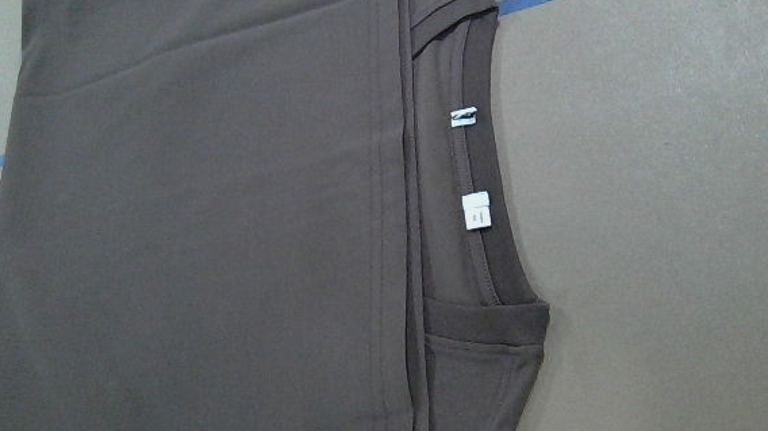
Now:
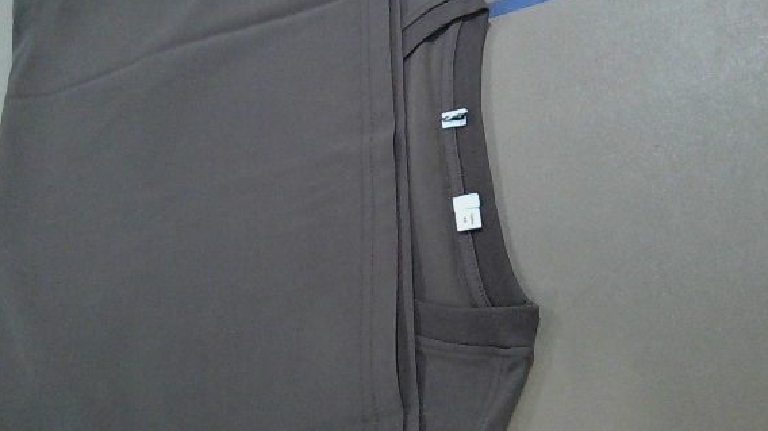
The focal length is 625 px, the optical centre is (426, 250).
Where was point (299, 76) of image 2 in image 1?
[308, 75]
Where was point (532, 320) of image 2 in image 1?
[541, 319]
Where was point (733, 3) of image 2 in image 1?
[743, 1]
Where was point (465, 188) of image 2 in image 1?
[475, 186]
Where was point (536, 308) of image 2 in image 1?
[546, 306]
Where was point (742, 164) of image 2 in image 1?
[753, 162]
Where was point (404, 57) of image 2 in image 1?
[413, 55]
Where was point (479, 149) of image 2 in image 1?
[488, 147]
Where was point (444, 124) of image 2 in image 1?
[453, 123]
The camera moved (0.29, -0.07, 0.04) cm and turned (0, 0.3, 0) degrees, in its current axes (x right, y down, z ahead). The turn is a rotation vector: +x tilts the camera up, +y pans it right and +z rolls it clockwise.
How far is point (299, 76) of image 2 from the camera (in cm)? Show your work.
Match in image 1: (308, 75)
Lens distortion: small
Corrected for the turn = (308, 75) rotated by (0, -0.3, 0) degrees = (305, 75)
Parallax in x = 305 − 299 = 6 px, too small to triangulate
Depth ≈ 37.7 cm
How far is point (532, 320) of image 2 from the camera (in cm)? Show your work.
Match in image 1: (541, 319)
Lens distortion: small
Corrected for the turn = (541, 319) rotated by (0, -0.3, 0) degrees = (538, 319)
Parallax in x = 538 − 532 = 6 px, too small to triangulate
Depth ≈ 27.8 cm
